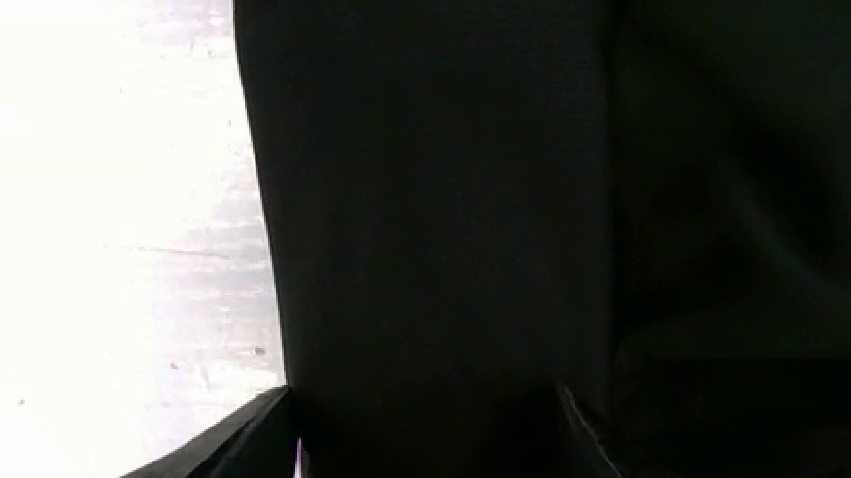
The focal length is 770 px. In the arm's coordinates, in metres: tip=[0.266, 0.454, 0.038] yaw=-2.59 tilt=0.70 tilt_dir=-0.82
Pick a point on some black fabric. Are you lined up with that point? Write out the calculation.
Black fabric: pixel (667, 135)
Where the gripper would land if lowered straight down: (419, 411)
Offset right in the image ≈ 0.046 m
Offset up in the image ≈ 0.053 m
Image right, in the arm's axes = (cos(yaw), sin(yaw)) = (cos(-2.59), sin(-2.59)) = (-0.852, -0.524)
Image up, in the arm's axes = (-sin(yaw), cos(yaw)) = (0.524, -0.852)
Move = offset right × image right + offset up × image up = 0.046 × (-0.852, -0.524) + 0.053 × (0.524, -0.852) = (-0.011, -0.069) m
Target = tip + move = (0.266, 0.454) + (-0.011, -0.069) = (0.255, 0.385) m
Length of the move = √((-0.011)² + (-0.069)²) = 0.070 m
Lined up (within 0.02 m)? 0.070 ≥ 0.02, so no
